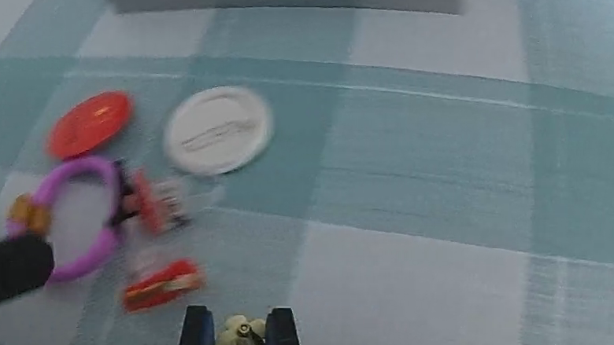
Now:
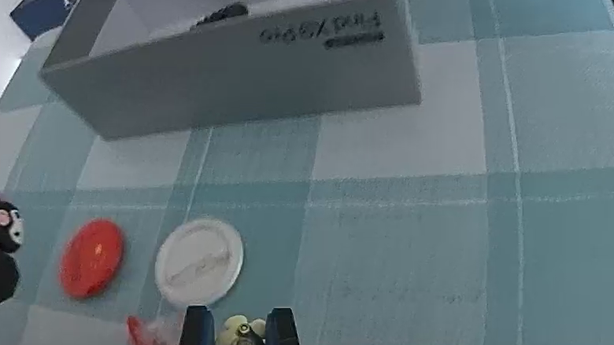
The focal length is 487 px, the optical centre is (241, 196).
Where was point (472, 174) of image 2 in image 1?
[511, 80]
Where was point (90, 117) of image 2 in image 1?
out of view
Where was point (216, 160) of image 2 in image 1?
[242, 38]
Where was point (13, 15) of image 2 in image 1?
out of view
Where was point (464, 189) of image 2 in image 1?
[502, 93]
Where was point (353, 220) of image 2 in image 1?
[391, 104]
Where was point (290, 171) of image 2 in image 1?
[324, 54]
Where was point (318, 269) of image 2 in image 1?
[352, 146]
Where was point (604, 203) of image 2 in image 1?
out of view
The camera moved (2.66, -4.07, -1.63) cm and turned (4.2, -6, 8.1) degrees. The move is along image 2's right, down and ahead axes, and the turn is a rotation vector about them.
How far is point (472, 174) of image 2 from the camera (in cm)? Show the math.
Same point in image 1: (511, 80)
Lens distortion: too large to triangulate
Depth by eye ≈ 17.6 cm
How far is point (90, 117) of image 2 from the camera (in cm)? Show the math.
Same point in image 1: out of view, so can't triangulate
Depth by eye ≈ 26.2 cm
